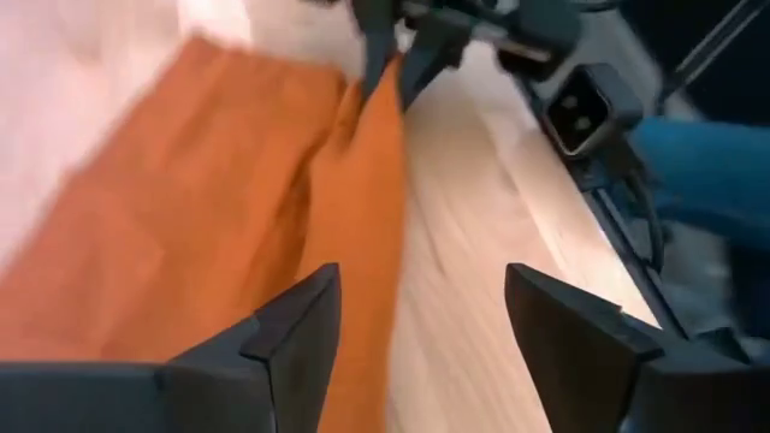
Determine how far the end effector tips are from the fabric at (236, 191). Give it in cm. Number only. 14.0
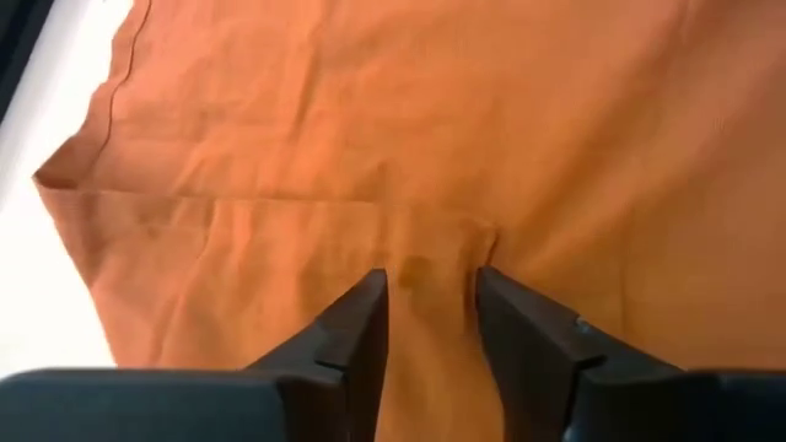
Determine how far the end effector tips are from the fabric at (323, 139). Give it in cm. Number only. 7.0
